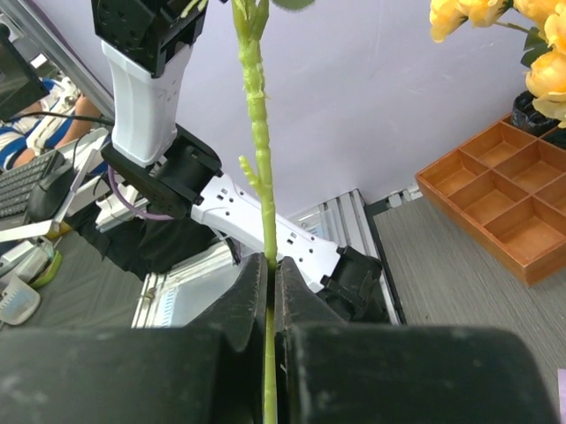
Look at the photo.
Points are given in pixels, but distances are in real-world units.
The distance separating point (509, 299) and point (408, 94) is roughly 37.7 centimetres.
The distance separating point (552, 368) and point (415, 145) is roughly 44.3 centimetres.
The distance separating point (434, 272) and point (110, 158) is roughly 48.7 centimetres.
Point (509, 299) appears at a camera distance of 50.4 centimetres.
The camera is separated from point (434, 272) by 59.1 centimetres.
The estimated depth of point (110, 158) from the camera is 45.4 centimetres.
